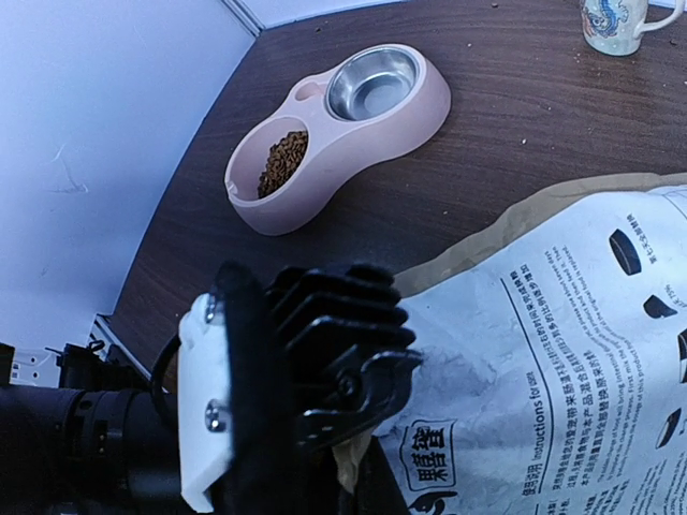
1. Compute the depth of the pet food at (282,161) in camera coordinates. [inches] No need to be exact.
17in.
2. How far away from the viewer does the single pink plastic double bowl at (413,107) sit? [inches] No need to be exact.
14in.
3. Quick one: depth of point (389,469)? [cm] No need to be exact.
7cm.
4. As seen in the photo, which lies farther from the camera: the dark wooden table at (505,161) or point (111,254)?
Point (111,254).
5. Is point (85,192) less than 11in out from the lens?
No.
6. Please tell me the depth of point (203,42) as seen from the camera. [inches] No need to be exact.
26in.
